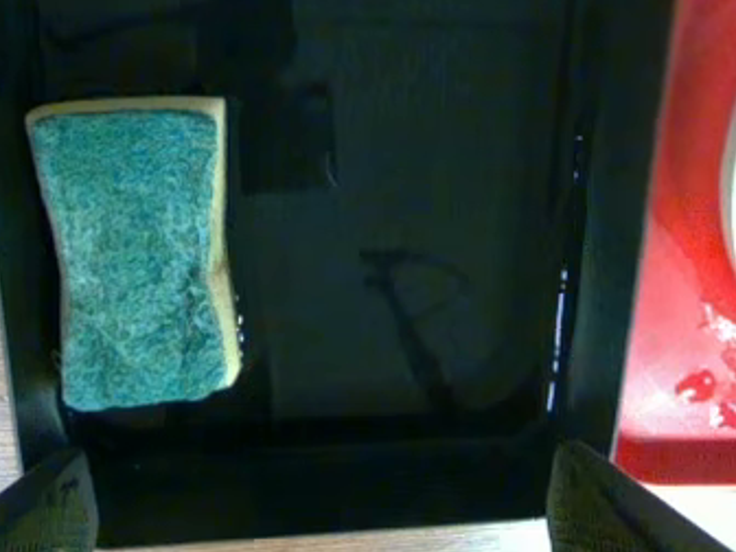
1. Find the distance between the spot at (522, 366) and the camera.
27.1 centimeters
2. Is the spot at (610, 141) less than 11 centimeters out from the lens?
No
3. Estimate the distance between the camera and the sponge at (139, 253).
20.1 centimeters
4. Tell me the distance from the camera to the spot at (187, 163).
19.8 centimeters
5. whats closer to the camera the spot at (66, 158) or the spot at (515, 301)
The spot at (66, 158)
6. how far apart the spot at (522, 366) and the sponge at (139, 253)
14.7 centimeters
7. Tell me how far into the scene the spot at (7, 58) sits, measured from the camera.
19.4 centimeters
